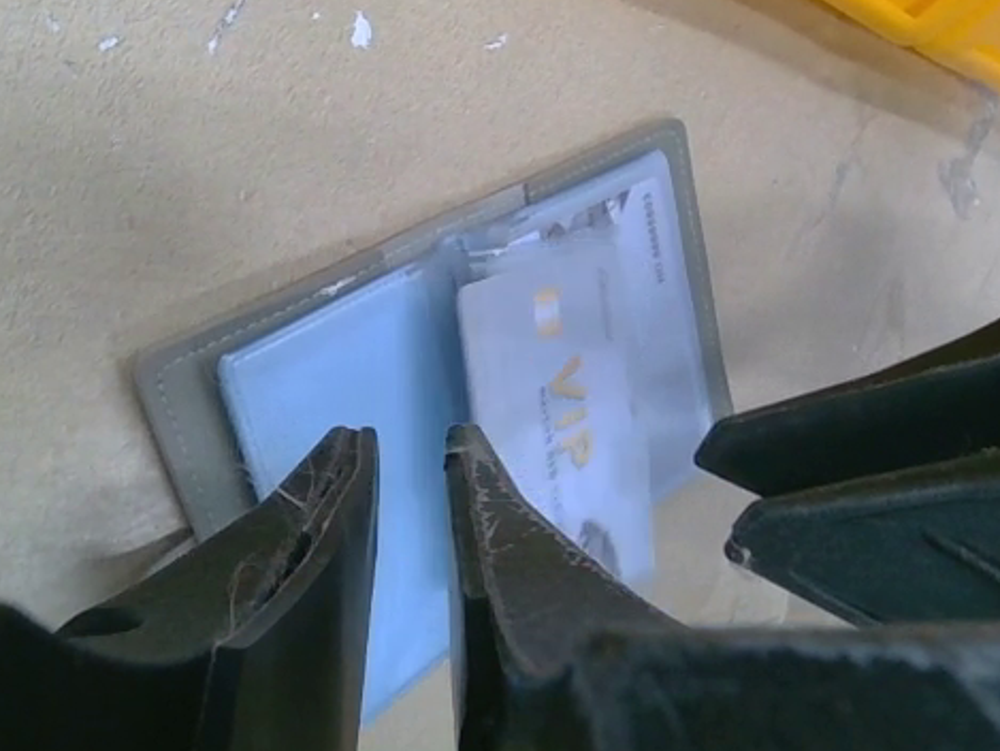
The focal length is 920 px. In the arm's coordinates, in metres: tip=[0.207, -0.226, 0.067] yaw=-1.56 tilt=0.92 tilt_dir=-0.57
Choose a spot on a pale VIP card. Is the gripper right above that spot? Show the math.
Pale VIP card: pixel (540, 314)
Where the gripper would land: (267, 388)
Gap right in the image ≈ 0.068 m
Gap up in the image ≈ 0.012 m
Image right, in the arm's axes = (cos(yaw), sin(yaw)) = (cos(-1.56), sin(-1.56)) = (0.011, -1.000)
Image up, in the arm's axes = (-sin(yaw), cos(yaw)) = (1.000, 0.011)
Move = gap right × image right + gap up × image up = 0.068 × (0.011, -1.000) + 0.012 × (1.000, 0.011) = (0.013, -0.068) m
Goal = tip + move = (0.207, -0.226) + (0.013, -0.068) = (0.220, -0.294) m
Length of the move = √(0.013² + (-0.068)²) = 0.069 m
Lined up (within 0.02 m)? 0.069 ≥ 0.02, so no
